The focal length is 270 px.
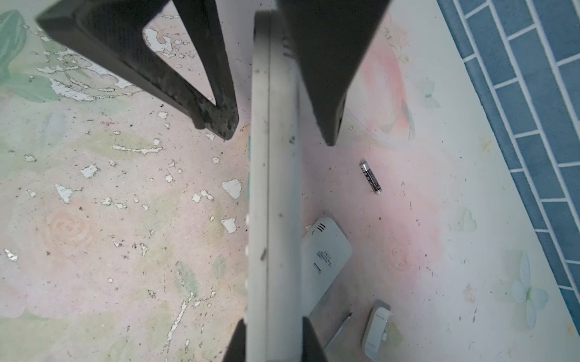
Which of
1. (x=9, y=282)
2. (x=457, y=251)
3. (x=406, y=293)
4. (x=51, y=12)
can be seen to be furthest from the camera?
(x=457, y=251)

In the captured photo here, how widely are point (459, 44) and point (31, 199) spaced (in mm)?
646

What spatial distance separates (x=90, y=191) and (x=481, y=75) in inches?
24.24

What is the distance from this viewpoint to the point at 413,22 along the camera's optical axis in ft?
1.43

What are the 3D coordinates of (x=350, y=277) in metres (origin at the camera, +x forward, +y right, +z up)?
(0.331, 0.072, -0.109)

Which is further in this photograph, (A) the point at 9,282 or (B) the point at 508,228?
(B) the point at 508,228

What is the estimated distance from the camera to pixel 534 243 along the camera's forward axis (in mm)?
528

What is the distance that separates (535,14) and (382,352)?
498 mm

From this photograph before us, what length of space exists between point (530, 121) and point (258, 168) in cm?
59.2

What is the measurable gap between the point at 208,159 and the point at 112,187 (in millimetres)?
88

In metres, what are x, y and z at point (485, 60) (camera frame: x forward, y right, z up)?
(0.492, 0.336, 0.197)

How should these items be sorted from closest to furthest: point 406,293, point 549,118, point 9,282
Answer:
1. point 9,282
2. point 406,293
3. point 549,118

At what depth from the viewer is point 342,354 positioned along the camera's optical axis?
1.033ft

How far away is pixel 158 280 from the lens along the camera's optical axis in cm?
23.4

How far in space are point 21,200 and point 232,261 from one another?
0.18m

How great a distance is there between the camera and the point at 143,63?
0.08 metres

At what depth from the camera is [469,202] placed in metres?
0.45

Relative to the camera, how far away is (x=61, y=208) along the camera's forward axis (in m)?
0.21

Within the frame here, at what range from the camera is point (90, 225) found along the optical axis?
214 mm

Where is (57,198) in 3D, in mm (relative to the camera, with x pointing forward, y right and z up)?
(206, -191, -13)

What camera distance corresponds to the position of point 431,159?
42.1 centimetres

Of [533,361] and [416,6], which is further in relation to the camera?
[533,361]

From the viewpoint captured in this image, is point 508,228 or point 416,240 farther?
point 508,228
